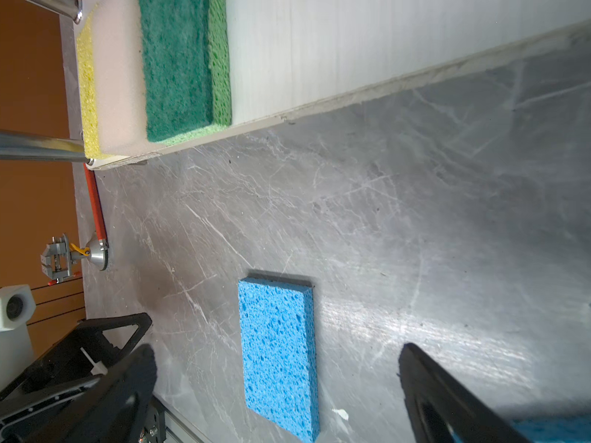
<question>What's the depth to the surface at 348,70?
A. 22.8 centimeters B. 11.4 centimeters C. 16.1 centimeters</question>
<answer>B</answer>
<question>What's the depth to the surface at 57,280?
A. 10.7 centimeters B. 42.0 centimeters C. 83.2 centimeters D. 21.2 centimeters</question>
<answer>B</answer>
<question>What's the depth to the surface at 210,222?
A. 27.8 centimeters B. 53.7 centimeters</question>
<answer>A</answer>
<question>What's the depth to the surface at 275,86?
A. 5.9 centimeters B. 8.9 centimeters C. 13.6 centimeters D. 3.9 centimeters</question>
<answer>C</answer>
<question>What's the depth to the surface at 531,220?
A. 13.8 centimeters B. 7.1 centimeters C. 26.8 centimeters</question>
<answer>A</answer>
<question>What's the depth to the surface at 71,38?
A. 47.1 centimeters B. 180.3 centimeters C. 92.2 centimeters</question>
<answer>A</answer>
